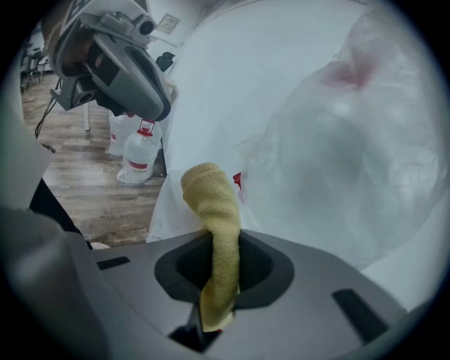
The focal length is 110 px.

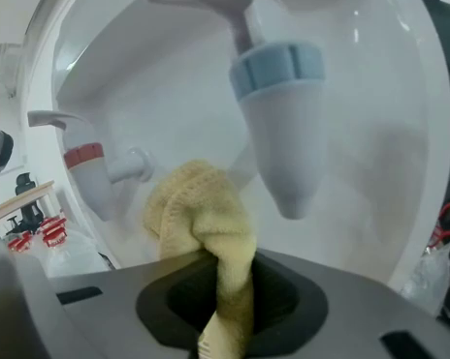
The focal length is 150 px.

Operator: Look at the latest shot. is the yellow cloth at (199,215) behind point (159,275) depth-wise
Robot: Yes.
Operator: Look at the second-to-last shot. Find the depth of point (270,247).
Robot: About 2.6 in.
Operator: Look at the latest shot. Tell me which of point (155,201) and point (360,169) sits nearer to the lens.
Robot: I'd say point (360,169).
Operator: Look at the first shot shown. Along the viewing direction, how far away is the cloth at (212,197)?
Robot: About 3.8 in from the camera.
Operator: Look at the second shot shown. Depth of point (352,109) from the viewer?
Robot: The depth is 2.3 in.
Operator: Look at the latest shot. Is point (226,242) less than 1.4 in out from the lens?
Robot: No.
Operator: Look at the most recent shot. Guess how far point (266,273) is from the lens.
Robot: It's 2.9 in away.
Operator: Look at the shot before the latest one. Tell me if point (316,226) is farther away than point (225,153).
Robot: No.
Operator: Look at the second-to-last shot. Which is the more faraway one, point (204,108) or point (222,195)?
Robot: Point (204,108) is more distant.
